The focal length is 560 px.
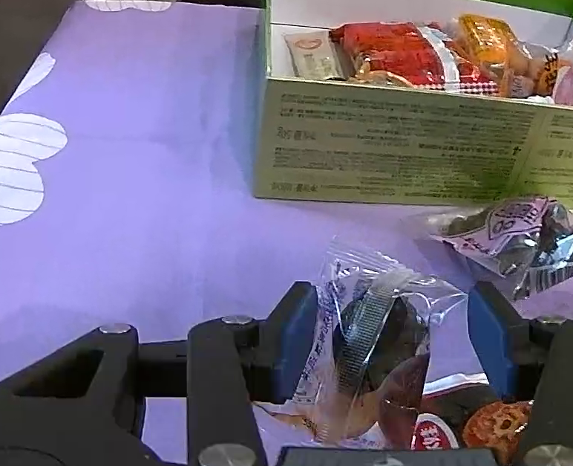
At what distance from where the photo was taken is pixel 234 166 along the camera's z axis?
11.49 inches

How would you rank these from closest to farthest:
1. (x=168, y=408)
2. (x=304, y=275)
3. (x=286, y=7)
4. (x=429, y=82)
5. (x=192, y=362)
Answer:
(x=192, y=362) < (x=168, y=408) < (x=304, y=275) < (x=429, y=82) < (x=286, y=7)

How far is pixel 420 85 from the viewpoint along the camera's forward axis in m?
0.326

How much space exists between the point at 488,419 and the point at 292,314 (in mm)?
109

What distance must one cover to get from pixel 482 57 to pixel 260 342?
316mm

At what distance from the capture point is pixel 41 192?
260 mm

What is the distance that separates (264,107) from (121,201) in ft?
0.280

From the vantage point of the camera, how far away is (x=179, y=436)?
186 mm

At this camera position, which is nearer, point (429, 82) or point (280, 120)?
point (280, 120)

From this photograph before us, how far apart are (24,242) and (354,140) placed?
16.1 centimetres

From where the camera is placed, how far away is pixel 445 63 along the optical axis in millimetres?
333

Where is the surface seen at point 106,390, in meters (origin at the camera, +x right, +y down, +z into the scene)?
(-0.028, 0.024, 0.080)

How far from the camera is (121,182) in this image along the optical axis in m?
0.272

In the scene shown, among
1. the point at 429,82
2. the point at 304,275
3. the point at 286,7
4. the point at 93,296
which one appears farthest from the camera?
the point at 286,7

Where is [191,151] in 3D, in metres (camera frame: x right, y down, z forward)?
(-0.051, -0.042, 0.295)

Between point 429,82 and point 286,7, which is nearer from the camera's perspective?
point 429,82

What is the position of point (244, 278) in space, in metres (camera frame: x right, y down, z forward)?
(-0.018, 0.020, 0.240)

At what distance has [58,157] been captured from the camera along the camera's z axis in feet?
0.916

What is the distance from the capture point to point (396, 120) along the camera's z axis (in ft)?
0.804

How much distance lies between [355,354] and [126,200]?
0.532 ft

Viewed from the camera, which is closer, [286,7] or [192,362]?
[192,362]

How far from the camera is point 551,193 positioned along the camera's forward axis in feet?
0.933

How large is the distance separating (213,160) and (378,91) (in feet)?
0.330
